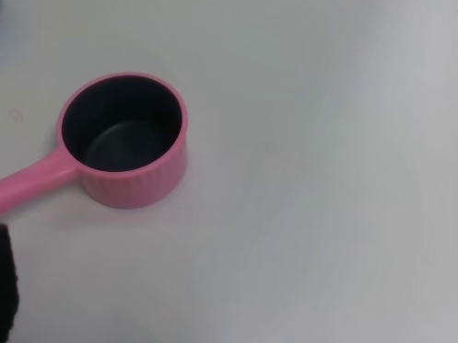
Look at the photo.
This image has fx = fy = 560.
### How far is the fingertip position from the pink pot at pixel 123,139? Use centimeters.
31.6 centimeters

